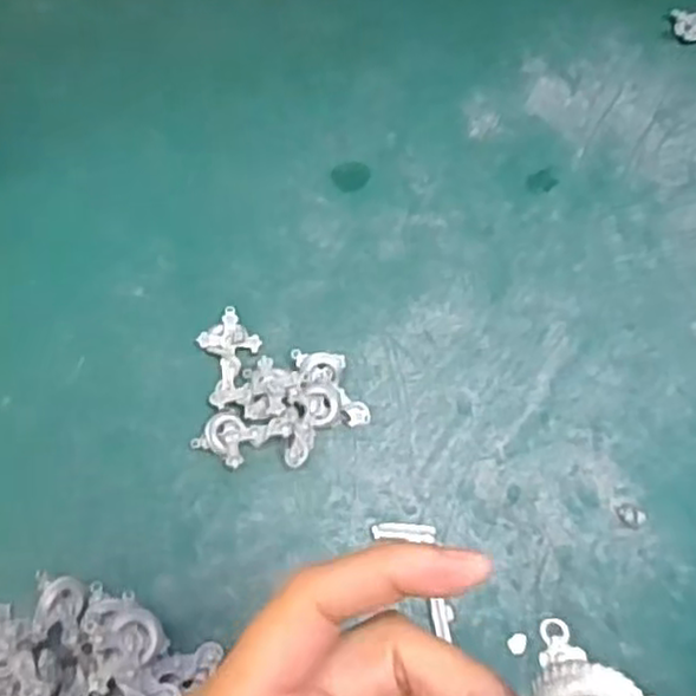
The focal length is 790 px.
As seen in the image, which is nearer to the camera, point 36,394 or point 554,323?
point 36,394

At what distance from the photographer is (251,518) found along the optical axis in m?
0.40

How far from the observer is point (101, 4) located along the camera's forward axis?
1.696ft

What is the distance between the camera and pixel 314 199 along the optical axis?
482mm

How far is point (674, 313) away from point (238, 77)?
0.987 ft

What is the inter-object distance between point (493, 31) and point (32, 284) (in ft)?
1.19

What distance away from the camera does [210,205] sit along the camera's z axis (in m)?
0.47

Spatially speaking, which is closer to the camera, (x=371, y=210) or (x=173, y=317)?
(x=173, y=317)

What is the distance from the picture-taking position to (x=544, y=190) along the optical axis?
1.673ft

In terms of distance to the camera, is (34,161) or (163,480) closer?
(163,480)

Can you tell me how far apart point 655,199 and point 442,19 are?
0.19 metres

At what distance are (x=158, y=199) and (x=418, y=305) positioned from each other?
0.550ft

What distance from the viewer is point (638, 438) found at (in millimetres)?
446

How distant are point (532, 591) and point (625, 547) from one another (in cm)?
5.5

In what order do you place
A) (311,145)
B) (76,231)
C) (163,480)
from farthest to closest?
1. (311,145)
2. (76,231)
3. (163,480)

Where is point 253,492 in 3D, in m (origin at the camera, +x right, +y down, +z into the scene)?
(-0.049, 0.072, 0.405)

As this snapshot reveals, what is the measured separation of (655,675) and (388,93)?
35.6 centimetres

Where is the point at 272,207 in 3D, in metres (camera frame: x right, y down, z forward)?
(-0.047, -0.086, 0.475)

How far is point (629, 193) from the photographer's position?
20.44 inches

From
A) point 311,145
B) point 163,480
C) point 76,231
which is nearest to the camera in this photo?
point 163,480

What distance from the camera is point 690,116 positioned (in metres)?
0.56

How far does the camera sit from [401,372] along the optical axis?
445mm

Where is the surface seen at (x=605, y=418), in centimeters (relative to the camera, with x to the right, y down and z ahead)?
(13.3, 3.5, 45.1)
